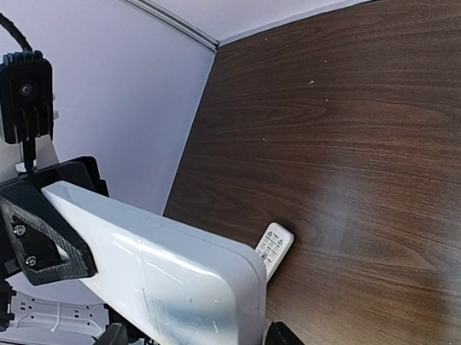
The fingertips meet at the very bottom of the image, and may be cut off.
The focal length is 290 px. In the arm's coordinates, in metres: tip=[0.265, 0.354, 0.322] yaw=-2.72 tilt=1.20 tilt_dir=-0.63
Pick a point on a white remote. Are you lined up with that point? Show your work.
White remote: at (276, 242)
Where the gripper would land if lowered straight down: (196, 339)
Gap right in the picture ~ -0.162 m, ignoring height (the point only appears right of the landing spot because of the viewpoint)
Gap up in the picture ~ 0.137 m
Picture right, in the arm's axes = (cos(yaw), sin(yaw)) = (cos(-2.72), sin(-2.72)) = (-0.912, -0.409)
Picture up, in the arm's axes = (-sin(yaw), cos(yaw)) = (0.409, -0.912)
Move = gap right * picture right + gap up * picture up = -0.162 * (-0.912, -0.409) + 0.137 * (0.409, -0.912) = (0.204, -0.059) m
New position = tip + move = (0.265, 0.354) + (0.204, -0.059) = (0.469, 0.295) m
Length of the move = sqrt(0.204**2 + (-0.059)**2) = 0.212 m
Lined up (within 0.02 m)? 0.212 >= 0.02, so no
